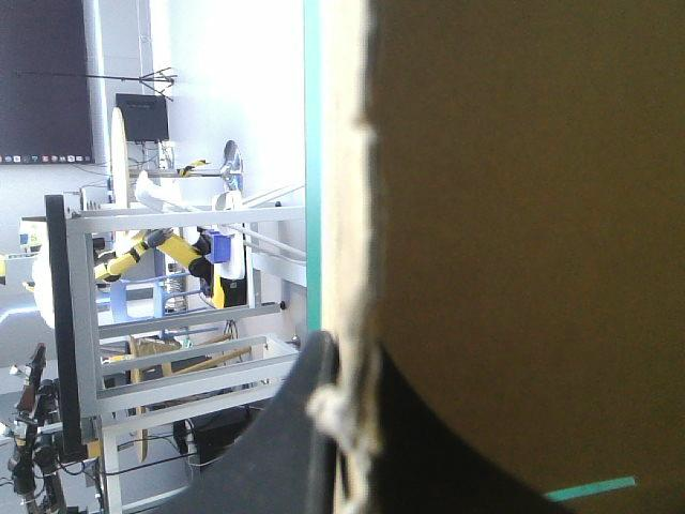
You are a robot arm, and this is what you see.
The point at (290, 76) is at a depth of 2.64 m.
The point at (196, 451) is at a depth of 2.88 m.
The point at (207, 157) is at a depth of 3.91 m.
